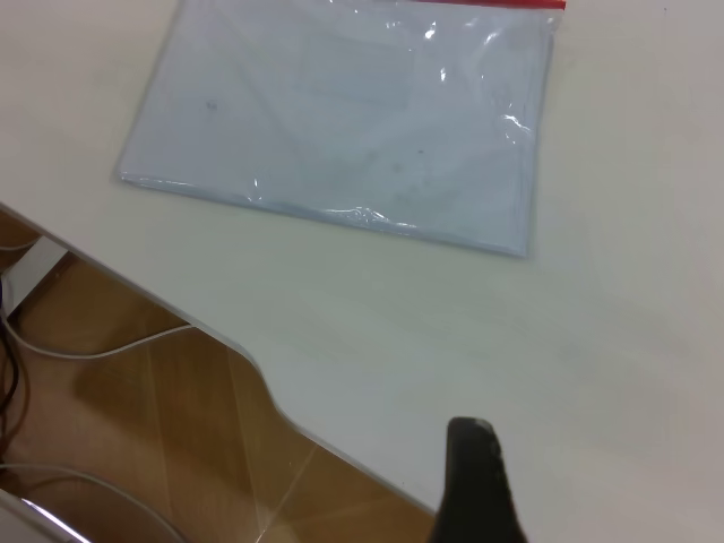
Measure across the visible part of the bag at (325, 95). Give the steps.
True size ≈ 31.3 cm
Edge pixels: (154, 70), (537, 127)
Size in pixels = √((537 - 154)² + (127 - 70)²) = 387 px
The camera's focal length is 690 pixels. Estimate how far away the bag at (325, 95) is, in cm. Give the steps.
Depth = focal length · true size / size in pixels = 690 · 31.3 / 387 = 55.8 cm
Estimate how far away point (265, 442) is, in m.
1.23
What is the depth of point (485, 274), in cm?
50.1
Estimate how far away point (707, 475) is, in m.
0.45
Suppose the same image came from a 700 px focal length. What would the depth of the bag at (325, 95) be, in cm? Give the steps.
Depth = focal length · true size / size in pixels = 700 · 31.3 / 387 = 56.6 cm
